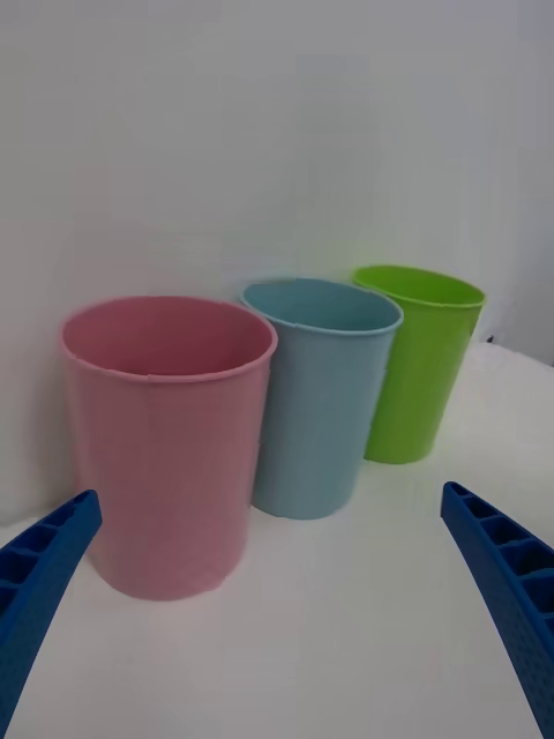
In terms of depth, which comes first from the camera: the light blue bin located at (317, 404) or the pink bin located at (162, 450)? the pink bin
